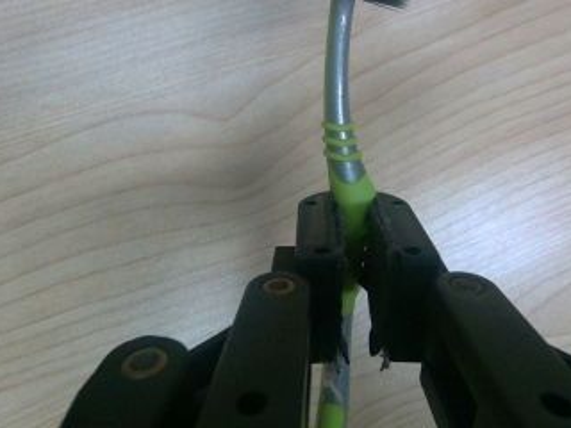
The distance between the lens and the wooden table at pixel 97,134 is 0.14 m.
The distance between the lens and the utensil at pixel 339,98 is 0.09 m.
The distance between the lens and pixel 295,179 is 0.14 m.
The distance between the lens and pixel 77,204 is 0.14 m.
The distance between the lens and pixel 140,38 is 0.14 m.
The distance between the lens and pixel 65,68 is 0.14 m.
